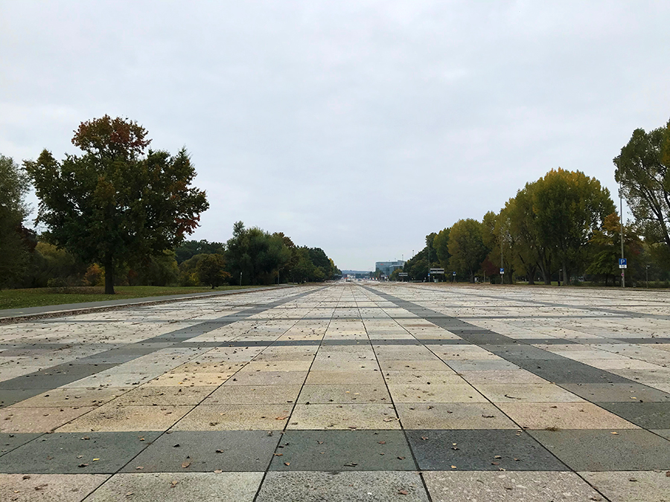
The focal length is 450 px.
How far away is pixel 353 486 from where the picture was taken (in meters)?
3.41

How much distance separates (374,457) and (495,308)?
61.3 ft

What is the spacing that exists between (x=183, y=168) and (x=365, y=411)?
37987 mm

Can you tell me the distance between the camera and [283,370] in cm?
758

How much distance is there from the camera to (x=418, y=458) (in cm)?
388

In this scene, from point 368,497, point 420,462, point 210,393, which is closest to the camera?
point 368,497

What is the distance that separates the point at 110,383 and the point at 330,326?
26.0 ft

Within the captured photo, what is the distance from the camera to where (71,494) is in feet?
11.0

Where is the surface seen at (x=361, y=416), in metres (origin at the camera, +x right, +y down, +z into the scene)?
(0.30, 1.88, 5.03)

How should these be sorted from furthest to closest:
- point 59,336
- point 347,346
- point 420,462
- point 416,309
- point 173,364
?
point 416,309
point 59,336
point 347,346
point 173,364
point 420,462

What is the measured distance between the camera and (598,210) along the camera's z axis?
59.9 metres

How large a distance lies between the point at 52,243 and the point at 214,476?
133 ft

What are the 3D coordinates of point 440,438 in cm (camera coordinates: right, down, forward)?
(104, 185, 438)

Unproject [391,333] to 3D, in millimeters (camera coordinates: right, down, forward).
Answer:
(1545, 2272, 12234)

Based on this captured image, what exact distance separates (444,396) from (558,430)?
61.9 inches

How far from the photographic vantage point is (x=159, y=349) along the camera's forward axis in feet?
33.0

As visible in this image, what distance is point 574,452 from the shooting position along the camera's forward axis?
4000 millimetres

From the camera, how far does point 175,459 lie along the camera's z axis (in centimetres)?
392

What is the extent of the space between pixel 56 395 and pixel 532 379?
22.8 ft

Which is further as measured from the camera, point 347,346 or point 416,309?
point 416,309

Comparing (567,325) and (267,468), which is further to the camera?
(567,325)

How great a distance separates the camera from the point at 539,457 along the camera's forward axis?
3896 millimetres

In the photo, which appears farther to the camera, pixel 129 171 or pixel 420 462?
pixel 129 171
